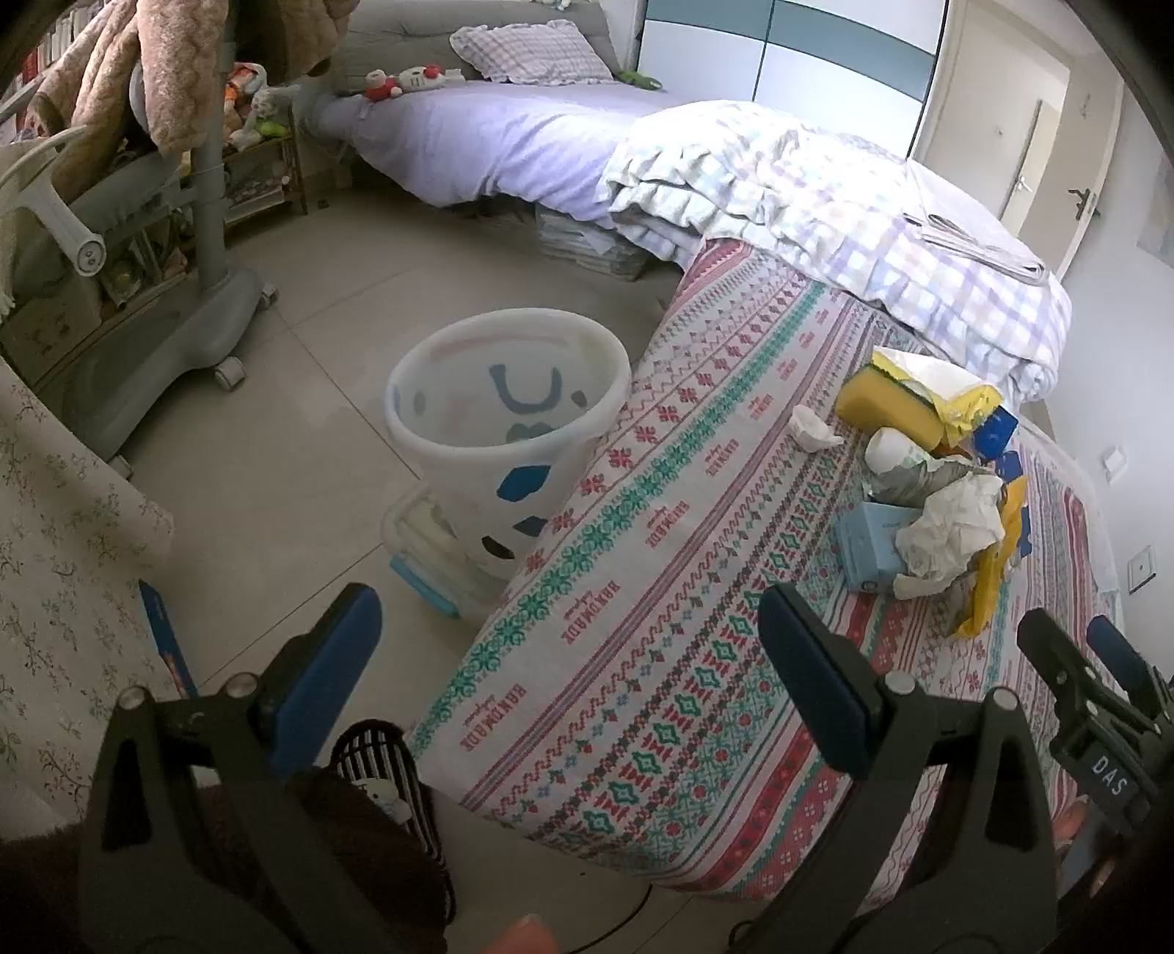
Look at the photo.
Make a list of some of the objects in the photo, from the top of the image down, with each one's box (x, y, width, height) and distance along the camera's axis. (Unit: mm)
1. bed: [310, 0, 372, 227], 680 mm
2. plaid quilt: [597, 101, 474, 306], 424 mm
3. bed: [411, 239, 707, 660], 188 mm
4. white plastic trash bin: [384, 308, 246, 271], 455 mm
5. yellow sponge: [835, 364, 110, 88], 281 mm
6. crumpled white tissue: [787, 404, 58, 49], 290 mm
7. blue tissue box: [834, 502, 88, 91], 226 mm
8. black striped slipper: [329, 720, 127, 204], 361 mm

